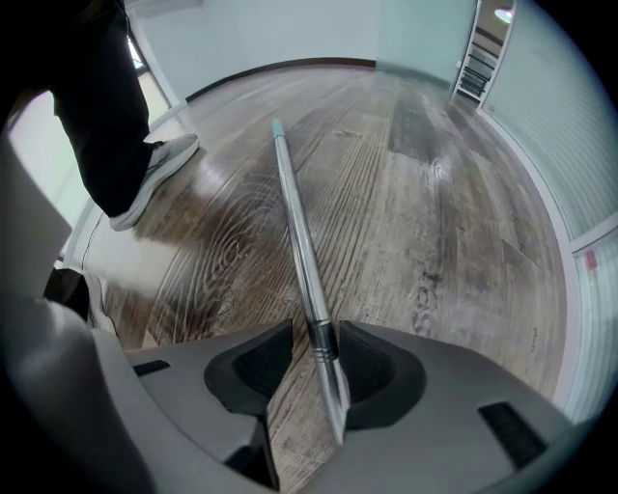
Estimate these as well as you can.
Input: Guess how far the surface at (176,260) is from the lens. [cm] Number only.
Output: 14.7
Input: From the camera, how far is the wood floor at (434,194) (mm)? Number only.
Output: 149
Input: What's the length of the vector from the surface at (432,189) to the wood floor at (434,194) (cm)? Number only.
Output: 0.9
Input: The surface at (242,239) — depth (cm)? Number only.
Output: 14.8
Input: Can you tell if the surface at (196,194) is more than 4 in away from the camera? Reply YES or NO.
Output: YES
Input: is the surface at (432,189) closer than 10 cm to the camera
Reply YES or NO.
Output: NO
